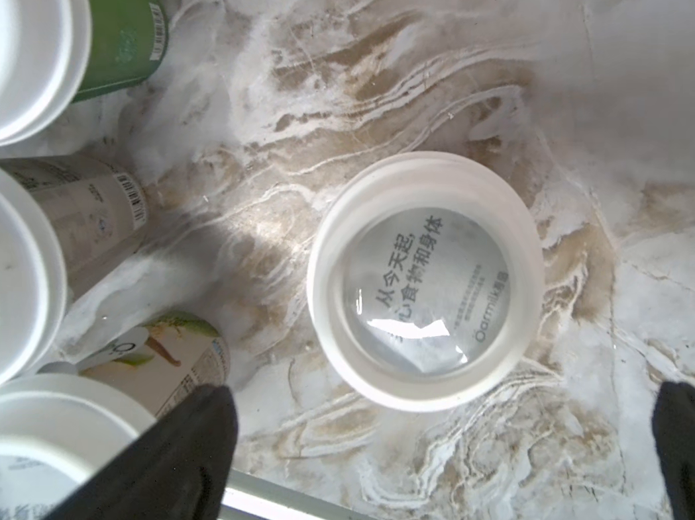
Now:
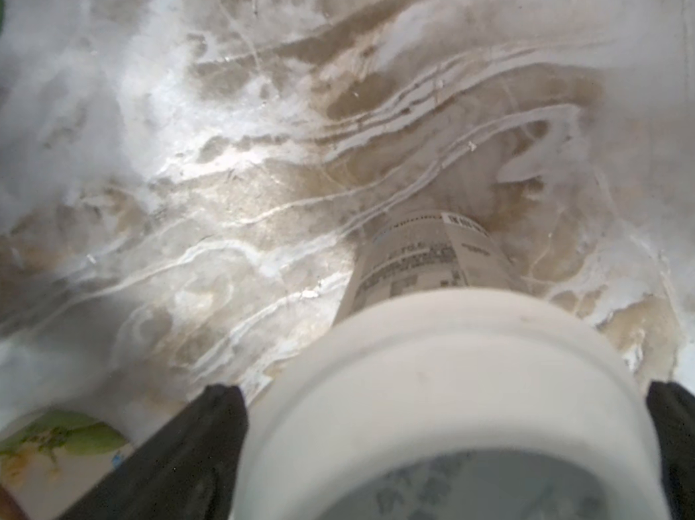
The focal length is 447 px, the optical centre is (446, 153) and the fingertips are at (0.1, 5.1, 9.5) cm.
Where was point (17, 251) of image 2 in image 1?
[161, 194]
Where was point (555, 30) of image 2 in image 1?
[499, 37]
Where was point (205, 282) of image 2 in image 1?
[276, 214]
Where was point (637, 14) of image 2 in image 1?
[553, 24]
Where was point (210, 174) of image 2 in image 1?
[282, 139]
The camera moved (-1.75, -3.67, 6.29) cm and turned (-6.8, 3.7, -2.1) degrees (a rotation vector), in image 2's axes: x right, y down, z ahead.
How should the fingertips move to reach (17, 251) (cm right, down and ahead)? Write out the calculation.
Same point in image 1: (161, 194)
Lens distortion: small
Corrected for the turn = (161, 194) rotated by (6.8, -3.7, 2.1) degrees = (119, 130)
Parallax in y = 130 - 251 = -121 px
Pixels from centre = 130 - 153 = -23 px
Depth = (focal length × move down - pixels from centre × move ahead) / parallax = (447 × (-3.67) - (-23) × 6.29) / (-121) = (-1640.49 - (-144.67)) / (-121) = -1495.82 / (-121) = 12.4 cm
Right of the camera = (x - centre x) × depth / focal length = (17 - 446) × 12.4 / 447 = -11.9 cm
Down from the camera = (y - centre y) × depth / focal length = (251 - 153) × 12.4 / 447 = 2.7 cm
Offset = (right, down, depth) - fingertips = (-11.9, 2.7, 12.4) - (0.1, 5.1, 9.5) = (-12.0, -2.4, 2.9) cm
Between the fingers? no
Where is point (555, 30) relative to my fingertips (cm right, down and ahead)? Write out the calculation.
Same point in image 1: (499, 37)
Lens distortion: small
Corrected for the turn = (499, 37) rotated by (6.8, -3.7, 2.1) degrees = (477, -19)
Parallax in x = 477 - 555 = -78 px
Pixels from centre = 477 - 446 = 31 px
Depth = (focal length × move right - pixels from centre × move ahead) / parallax = (447 × (-1.75) - 31 × 6.29) / (-78) = (-782.25 - 194.99) / (-78) = -977.24 / (-78) = 12.5 cm
Right of the camera ≈ 3.1 cm
Down from the camera ≈ -3.2 cm
Offset = (right, down, depth) - fingertips = (3.1, -3.2, 12.5) - (0.1, 5.1, 9.5) = (3.0, -8.3, 3.0) cm
Between the fingers? no
